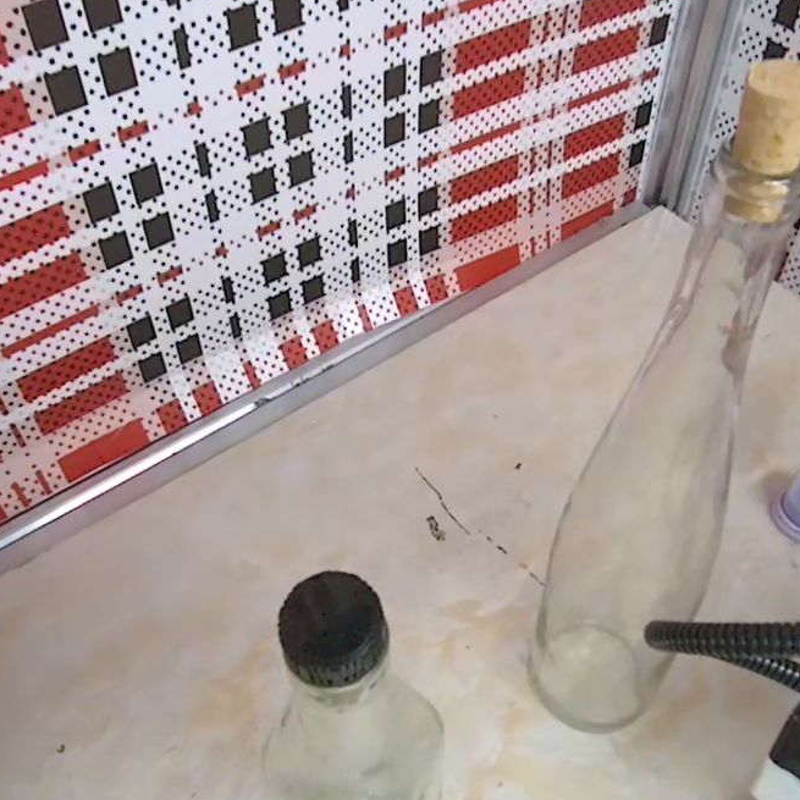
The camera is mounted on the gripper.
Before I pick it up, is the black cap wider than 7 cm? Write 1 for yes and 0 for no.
0
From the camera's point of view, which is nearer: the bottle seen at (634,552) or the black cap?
The black cap.
